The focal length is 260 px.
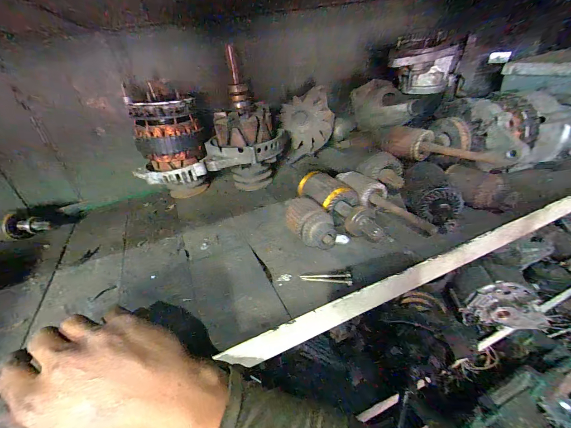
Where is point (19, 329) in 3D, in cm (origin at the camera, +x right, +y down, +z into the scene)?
(-30.2, 13.1, 30.0)

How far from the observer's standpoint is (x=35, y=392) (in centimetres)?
17.1

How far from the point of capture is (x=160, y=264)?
37.6 cm

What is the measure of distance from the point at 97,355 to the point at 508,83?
764 mm

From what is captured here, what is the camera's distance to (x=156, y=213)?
0.51m

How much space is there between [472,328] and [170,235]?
0.65 m

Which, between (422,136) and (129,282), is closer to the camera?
(129,282)

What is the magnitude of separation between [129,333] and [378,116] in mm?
628

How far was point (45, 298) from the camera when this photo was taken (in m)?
0.34

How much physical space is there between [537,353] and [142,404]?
0.99 meters

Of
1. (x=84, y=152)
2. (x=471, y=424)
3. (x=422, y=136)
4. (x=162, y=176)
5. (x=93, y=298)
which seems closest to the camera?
(x=93, y=298)

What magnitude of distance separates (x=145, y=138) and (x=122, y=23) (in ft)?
0.77

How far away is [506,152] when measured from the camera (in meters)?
0.38

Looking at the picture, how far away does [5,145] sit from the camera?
512 mm

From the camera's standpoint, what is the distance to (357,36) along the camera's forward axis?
0.58m

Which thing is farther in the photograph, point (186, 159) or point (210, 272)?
point (186, 159)

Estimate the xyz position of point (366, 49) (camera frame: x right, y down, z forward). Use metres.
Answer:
(0.179, -0.364, 0.583)

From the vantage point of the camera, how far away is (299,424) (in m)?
0.23

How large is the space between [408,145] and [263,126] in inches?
9.83

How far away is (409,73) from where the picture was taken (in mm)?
572

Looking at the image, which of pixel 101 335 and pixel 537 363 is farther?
pixel 537 363

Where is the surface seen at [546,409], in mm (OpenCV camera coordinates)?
(772, 577, 780)

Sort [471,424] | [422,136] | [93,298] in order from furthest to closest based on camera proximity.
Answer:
[471,424] → [422,136] → [93,298]
